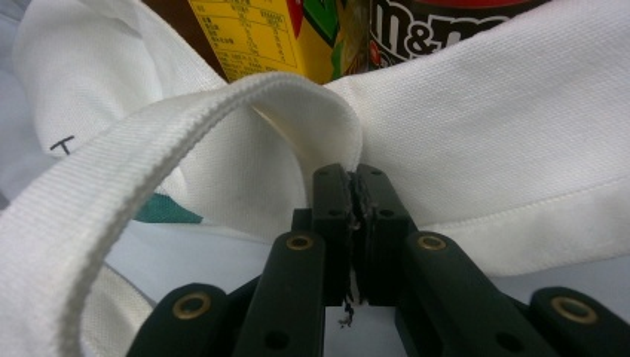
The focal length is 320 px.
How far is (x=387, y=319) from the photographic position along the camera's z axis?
117 millimetres

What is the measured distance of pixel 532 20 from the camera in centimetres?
8.5

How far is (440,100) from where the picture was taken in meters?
0.102

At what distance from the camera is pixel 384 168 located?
106mm

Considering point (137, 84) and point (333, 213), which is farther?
point (137, 84)

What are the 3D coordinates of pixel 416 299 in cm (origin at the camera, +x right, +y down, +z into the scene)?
(2.2, 2.7, 7.0)

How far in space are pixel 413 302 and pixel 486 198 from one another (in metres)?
0.064

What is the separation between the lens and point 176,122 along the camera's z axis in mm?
55

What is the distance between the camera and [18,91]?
20.4 cm

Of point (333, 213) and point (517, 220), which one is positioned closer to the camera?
point (333, 213)

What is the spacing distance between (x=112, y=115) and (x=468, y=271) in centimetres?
17.1

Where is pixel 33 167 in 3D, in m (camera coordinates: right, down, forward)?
(-0.146, -0.006, 0.167)

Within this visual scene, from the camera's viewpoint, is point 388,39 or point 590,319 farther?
point 388,39

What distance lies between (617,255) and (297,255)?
0.113 m

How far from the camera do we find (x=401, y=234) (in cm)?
7.5

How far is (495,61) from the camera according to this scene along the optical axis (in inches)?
3.59

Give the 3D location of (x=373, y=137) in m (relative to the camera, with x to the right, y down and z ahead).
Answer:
(0.018, -0.012, 0.098)

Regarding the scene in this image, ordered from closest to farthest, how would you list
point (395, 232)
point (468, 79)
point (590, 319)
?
1. point (590, 319)
2. point (395, 232)
3. point (468, 79)

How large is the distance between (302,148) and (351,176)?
1.9cm

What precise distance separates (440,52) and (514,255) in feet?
0.248

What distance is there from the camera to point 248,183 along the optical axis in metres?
0.121

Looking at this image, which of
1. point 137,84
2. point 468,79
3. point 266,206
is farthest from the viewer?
point 137,84

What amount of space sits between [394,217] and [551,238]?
0.244 feet
